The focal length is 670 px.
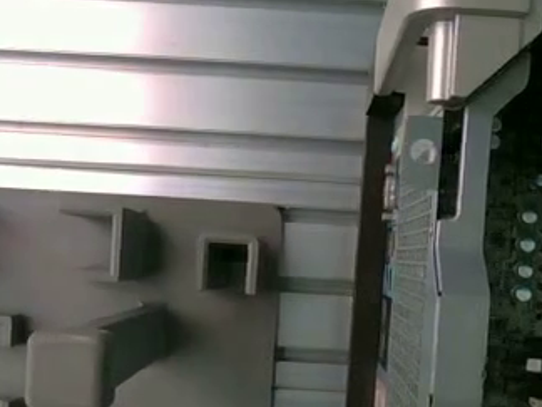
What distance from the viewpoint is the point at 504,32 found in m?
0.213

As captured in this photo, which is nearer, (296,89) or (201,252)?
(201,252)

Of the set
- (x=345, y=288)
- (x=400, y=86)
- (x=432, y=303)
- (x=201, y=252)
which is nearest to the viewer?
(x=432, y=303)

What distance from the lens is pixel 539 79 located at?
34.4 centimetres

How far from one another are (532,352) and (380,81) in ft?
0.545

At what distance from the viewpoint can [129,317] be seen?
0.308 metres

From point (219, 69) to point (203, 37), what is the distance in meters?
0.020

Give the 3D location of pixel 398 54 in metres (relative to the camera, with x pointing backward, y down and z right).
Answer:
(-0.264, -0.057, 0.050)

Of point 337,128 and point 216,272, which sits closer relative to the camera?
point 216,272

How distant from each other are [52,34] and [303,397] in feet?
0.827

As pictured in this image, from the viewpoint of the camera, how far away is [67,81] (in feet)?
1.292

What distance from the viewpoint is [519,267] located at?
34.5cm

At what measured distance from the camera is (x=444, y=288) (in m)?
0.207

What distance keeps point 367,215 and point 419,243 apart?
10.8cm

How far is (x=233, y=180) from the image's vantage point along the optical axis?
385mm

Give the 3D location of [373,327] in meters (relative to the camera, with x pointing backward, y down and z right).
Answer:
(-0.357, 0.068, 0.056)

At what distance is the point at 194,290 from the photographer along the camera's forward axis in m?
0.374

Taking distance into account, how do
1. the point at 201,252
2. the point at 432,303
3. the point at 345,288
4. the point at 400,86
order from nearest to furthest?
the point at 432,303, the point at 400,86, the point at 201,252, the point at 345,288

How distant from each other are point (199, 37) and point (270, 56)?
41 millimetres

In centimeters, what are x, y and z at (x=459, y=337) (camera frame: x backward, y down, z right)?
(-20.3, 4.2, 5.9)

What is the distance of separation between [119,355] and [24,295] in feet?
0.432

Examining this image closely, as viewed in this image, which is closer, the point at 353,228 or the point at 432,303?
the point at 432,303

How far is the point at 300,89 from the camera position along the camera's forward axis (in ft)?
1.268
